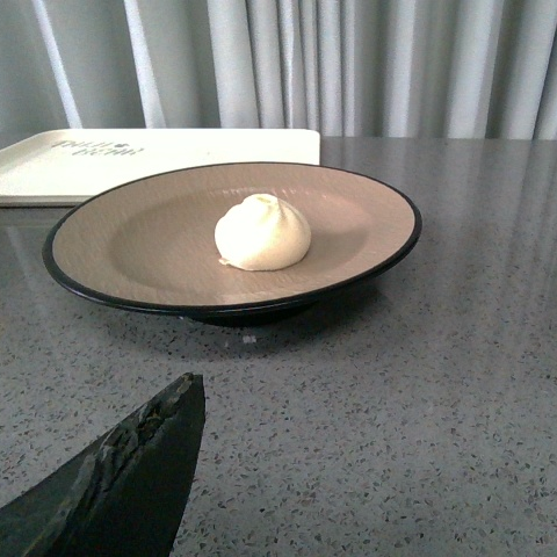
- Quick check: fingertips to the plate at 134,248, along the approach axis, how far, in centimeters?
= 18.4
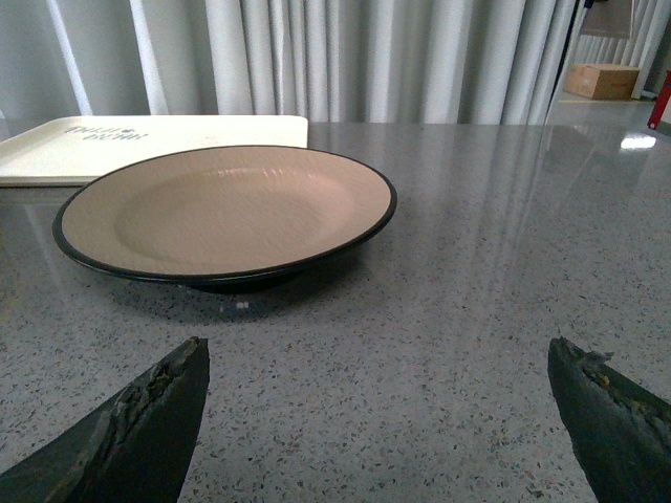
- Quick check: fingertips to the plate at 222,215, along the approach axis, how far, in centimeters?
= 22.1
